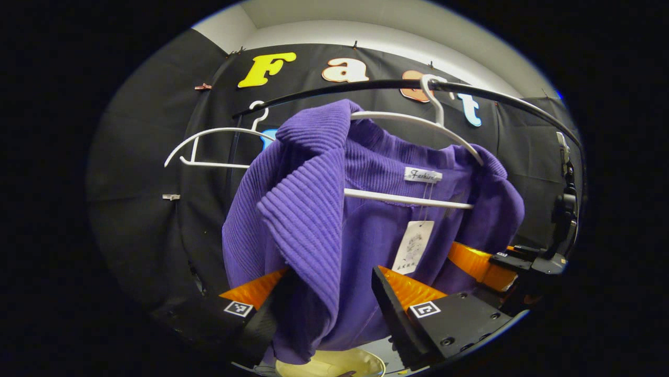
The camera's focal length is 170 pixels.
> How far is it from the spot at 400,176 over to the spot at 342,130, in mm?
93 millimetres
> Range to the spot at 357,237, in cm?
16.8 centimetres
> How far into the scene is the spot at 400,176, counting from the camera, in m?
0.168 metres
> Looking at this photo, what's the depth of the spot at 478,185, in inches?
7.1 inches
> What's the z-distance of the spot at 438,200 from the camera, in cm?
18.4 centimetres
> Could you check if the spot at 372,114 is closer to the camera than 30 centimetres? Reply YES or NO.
YES
